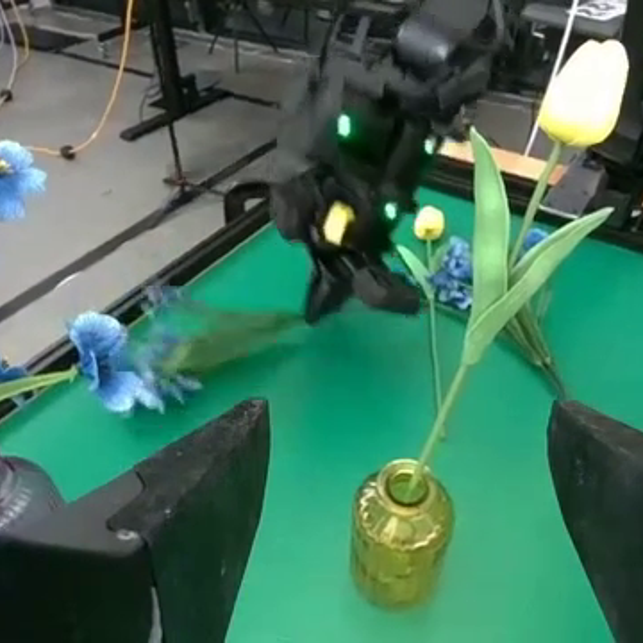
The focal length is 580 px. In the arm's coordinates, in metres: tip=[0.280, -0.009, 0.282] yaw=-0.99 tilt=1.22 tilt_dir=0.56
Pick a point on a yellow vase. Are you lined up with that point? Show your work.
Yellow vase: at (402, 515)
Going straight down, the gripper lands: below the image
Error right in the image ≈ 0.034 m
Error up in the image ≈ 0.109 m
Image right, in the arm's axes = (cos(yaw), sin(yaw)) = (cos(-0.99), sin(-0.99)) = (0.549, -0.836)
Image up, in the arm's axes = (-sin(yaw), cos(yaw)) = (0.836, 0.549)
Move = error right · image right + error up · image up = 0.034 · (0.549, -0.836) + 0.109 · (0.836, 0.549) = (0.110, 0.031) m
Target = tip + move = (0.280, -0.009) + (0.110, 0.031) = (0.390, 0.022) m
Distance to move = √(0.110² + 0.031²) = 0.114 m
Lined up (within 0.02 m)? 0.114 ≥ 0.02, so no
